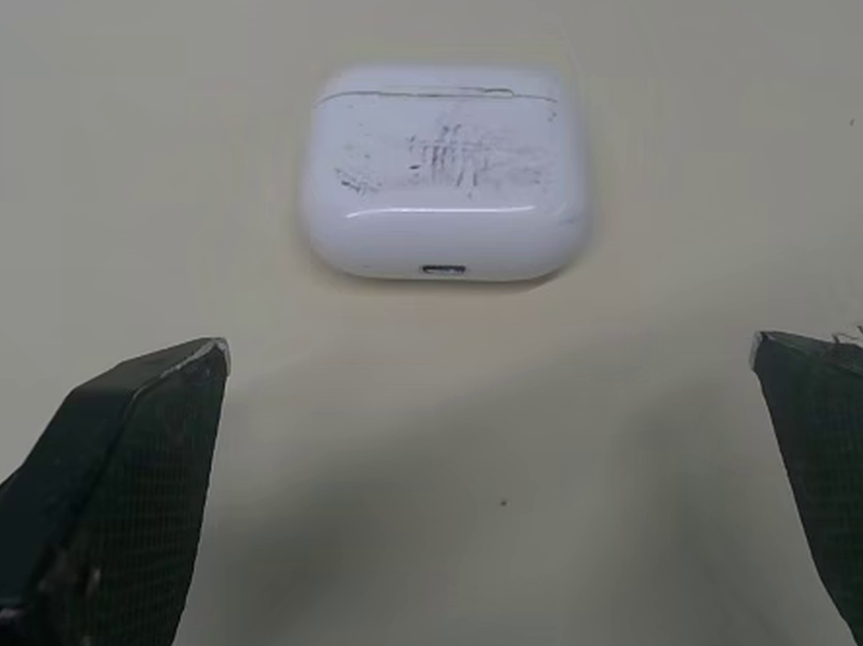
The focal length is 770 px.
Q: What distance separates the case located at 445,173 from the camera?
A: 0.123 meters.
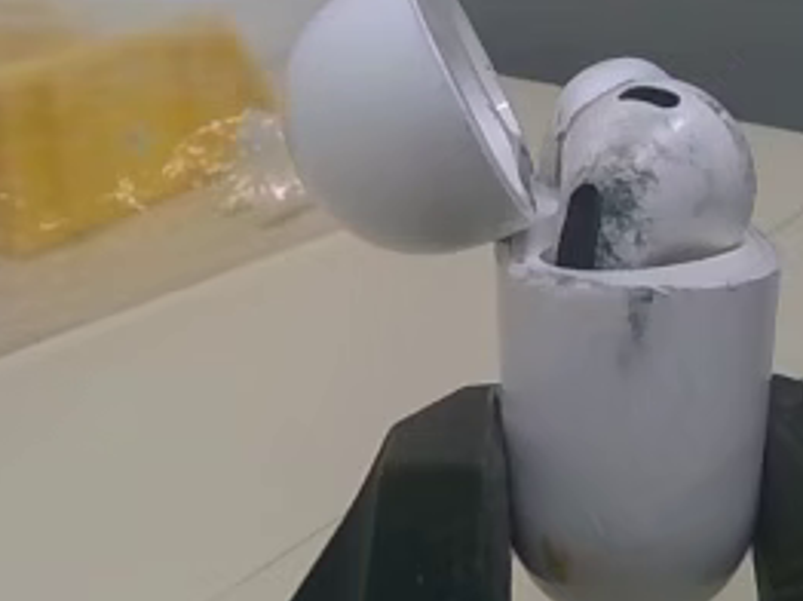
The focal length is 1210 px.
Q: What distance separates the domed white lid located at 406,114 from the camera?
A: 0.079 meters.
